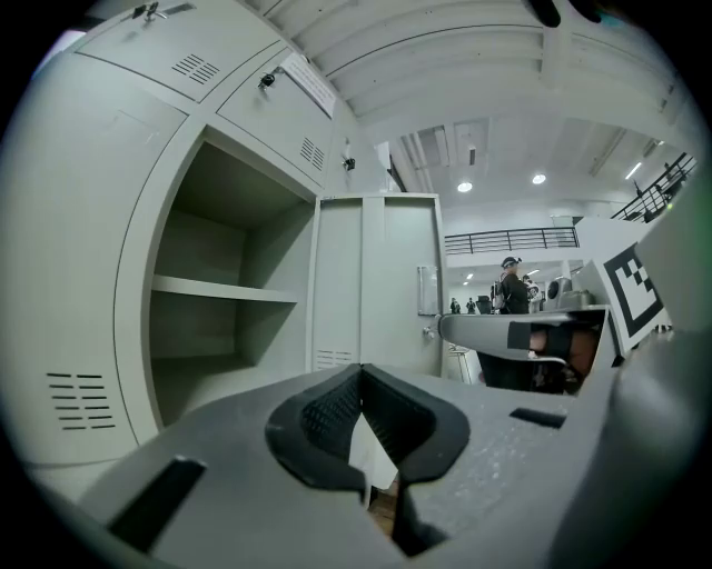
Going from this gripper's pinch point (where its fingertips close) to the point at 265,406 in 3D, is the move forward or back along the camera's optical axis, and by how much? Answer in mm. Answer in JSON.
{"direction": "back", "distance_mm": 55}

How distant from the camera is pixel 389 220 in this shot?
328mm

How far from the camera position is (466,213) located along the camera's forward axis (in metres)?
5.50

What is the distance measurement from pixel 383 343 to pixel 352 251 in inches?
7.20

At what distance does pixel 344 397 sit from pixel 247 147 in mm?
341

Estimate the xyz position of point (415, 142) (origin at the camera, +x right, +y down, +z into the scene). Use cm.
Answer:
(141.9, -345.9, 329.6)

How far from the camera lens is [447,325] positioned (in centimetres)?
12.5

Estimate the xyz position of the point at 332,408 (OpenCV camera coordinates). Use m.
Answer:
(-0.013, 0.062, 0.071)

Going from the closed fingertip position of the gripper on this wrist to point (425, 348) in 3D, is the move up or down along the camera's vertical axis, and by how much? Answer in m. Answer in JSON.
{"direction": "down", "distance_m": 0.065}

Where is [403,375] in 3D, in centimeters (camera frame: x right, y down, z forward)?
(2.6, 5.3, 8.8)

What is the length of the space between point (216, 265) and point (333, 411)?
0.62m

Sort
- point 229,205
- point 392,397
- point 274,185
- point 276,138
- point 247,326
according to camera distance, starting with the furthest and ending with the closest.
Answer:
1. point 247,326
2. point 229,205
3. point 274,185
4. point 276,138
5. point 392,397

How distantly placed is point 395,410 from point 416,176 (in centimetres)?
586.7

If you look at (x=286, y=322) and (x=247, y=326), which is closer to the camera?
(x=286, y=322)

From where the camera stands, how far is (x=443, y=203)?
566.9cm

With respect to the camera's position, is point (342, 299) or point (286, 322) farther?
point (286, 322)

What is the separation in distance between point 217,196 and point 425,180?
5.84 meters

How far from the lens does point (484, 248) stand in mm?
5173

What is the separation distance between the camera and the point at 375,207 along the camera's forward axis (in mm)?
318

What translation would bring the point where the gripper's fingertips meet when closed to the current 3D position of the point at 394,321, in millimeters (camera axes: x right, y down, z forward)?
(59, 17, 188)

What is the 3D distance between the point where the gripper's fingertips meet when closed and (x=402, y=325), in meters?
0.20

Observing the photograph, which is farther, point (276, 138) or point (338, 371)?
point (276, 138)

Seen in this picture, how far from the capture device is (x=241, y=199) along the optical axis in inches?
13.56

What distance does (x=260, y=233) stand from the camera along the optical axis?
0.49 meters

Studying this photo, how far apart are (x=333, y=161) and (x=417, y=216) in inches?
10.70

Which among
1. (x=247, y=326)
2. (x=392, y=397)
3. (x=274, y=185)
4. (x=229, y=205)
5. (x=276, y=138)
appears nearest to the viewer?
(x=392, y=397)

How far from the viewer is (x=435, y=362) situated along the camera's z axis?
0.905ft
